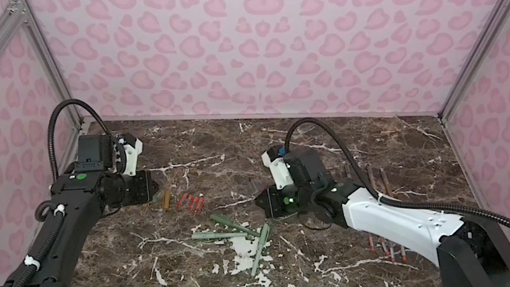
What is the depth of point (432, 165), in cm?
110.8
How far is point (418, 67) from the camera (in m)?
1.14
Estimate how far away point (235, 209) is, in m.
1.02
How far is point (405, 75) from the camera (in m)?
1.15
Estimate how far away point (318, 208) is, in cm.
67.4
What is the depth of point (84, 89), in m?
1.19
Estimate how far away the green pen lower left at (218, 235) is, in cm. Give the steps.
Physical size ≈ 13.7 cm
Edges: (191, 235), (246, 235)
Size in the image = 246 - 191 = 55 px
Focal length ≈ 390 px
Depth = focal length * physical size / size in the image = 390 * 13.7 / 55 = 97.1 cm
